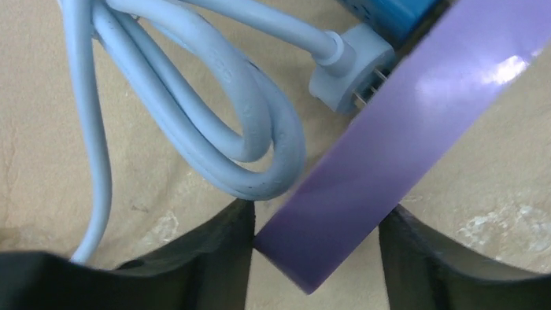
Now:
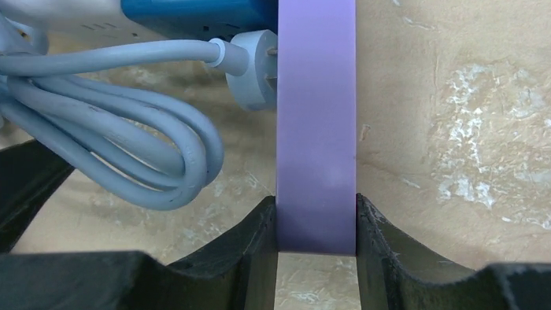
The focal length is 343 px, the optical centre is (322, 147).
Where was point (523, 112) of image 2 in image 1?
[541, 245]
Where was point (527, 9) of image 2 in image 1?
[505, 148]
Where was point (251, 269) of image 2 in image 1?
on the gripper
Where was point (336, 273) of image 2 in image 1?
out of view
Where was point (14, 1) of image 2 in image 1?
out of view
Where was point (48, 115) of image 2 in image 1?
moved
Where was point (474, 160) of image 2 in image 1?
hidden
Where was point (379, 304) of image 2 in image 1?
on the gripper
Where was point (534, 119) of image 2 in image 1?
out of view
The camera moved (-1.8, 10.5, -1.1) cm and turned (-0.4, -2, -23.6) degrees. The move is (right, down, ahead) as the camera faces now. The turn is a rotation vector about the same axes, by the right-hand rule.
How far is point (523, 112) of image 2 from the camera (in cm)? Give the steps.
Same point in image 1: (541, 245)
Lens distortion: small
Without the rotation = (541, 245) rotated by (0.4, 2, 23.6) degrees = (499, 328)
Shift in y = 328 − 112 = 216 px
Pixels from centre = 328 − 147 = 181 px
Depth = (focal length × move down − pixels from centre × move ahead) / shift = (343 × 10.5 − 181 × (-1.1)) / 216 = (3601.5 − (-199.1)) / 216 = 3800.6 / 216 = 17.6 cm
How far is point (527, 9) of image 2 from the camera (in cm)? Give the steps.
Same point in image 1: (505, 148)
Lens distortion: small
Without the rotation = (505, 148) rotated by (0.4, 2, 23.6) degrees = (505, 223)
Shift in y = 223 − 9 = 214 px
Pixels from centre = 223 − 147 = 76 px
Depth = (focal length × move down − pixels from centre × move ahead) / shift = (343 × 10.5 − 76 × (-1.1)) / 214 = (3601.5 − (-83.6)) / 214 = 3685.1 / 214 = 17.2 cm
